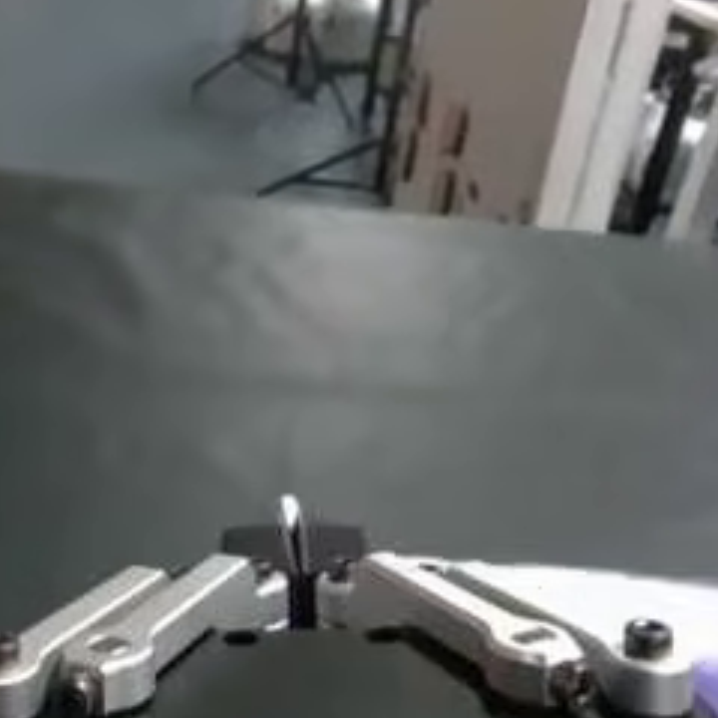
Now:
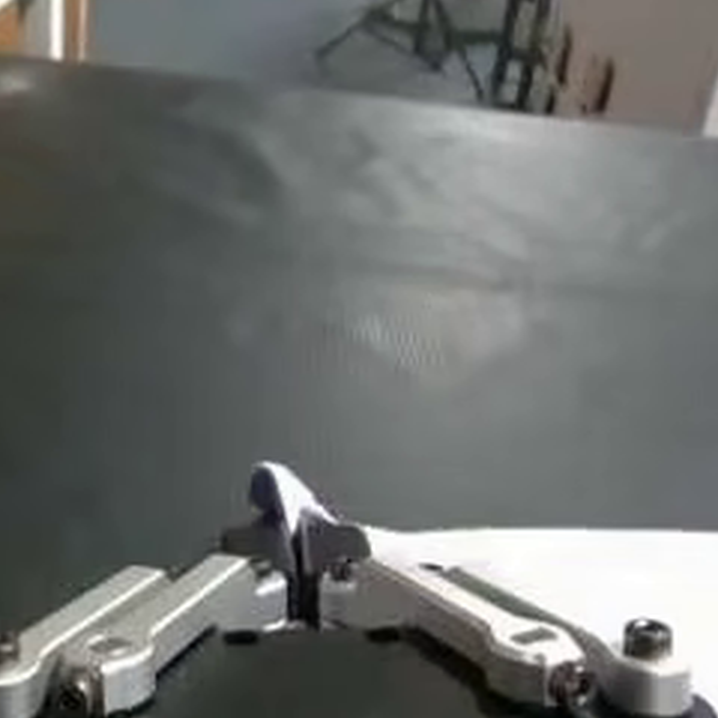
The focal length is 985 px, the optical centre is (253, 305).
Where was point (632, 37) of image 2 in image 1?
[483, 85]
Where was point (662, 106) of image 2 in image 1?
[509, 156]
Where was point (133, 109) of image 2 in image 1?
[9, 216]
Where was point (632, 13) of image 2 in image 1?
[483, 66]
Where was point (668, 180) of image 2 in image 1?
[490, 275]
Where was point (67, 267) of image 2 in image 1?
out of view
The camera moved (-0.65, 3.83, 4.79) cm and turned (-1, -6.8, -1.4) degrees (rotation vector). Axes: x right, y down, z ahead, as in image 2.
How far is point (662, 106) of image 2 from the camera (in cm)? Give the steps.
Match in image 1: (509, 156)
Lens distortion: small
Corrected for the turn = (509, 156) rotated by (1, 6.8, 1.4) degrees = (643, 140)
Shift in y = 140 - 106 = 34 px
Pixels from centre = 140 - 305 = -165 px
Depth = (focal length × move down - pixels from centre × move ahead) / shift = (985 × 3.83 - (-165) × 4.79) / 34 = (3772.55 - (-790.35)) / 34 = 4562.9 / 34 = 134.2 cm
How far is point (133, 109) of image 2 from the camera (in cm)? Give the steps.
Match in image 1: (9, 216)
Lens distortion: small
Corrected for the turn = (9, 216) rotated by (1, 6.8, 1.4) degrees = (132, 196)
Shift in y = 196 - 109 = 87 px
Pixels from centre = 196 - 305 = -109 px
Depth = (focal length × move down - pixels from centre × move ahead) / shift = (985 × 3.83 - (-109) × 4.79) / 87 = (3772.55 - (-522.11)) / 87 = 4294.66 / 87 = 49.4 cm
